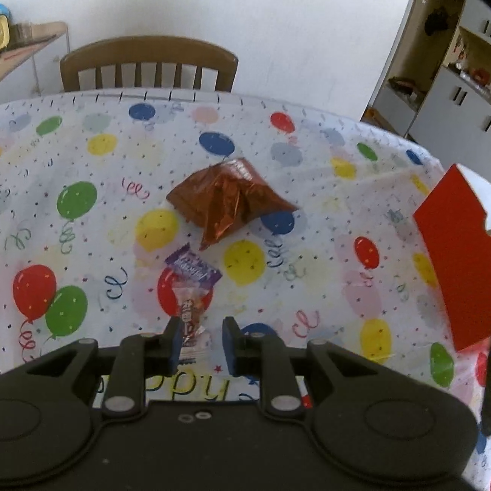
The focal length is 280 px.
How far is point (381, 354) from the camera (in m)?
0.205
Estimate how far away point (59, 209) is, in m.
0.251
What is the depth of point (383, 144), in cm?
41.5
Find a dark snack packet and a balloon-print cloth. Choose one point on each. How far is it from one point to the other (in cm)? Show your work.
Dark snack packet: pixel (227, 195), depth ≈ 22.0 cm
Balloon-print cloth: pixel (47, 229), depth ≈ 23.6 cm
Gap in the image plane ≈ 16.9 cm
Depth gap = 23.6 - 22.0 = 1.6 cm
Total distance = sqrt(gap in the image plane^2 + depth gap^2) = sqrt(16.9^2 + 1.6^2) = 17.0 cm
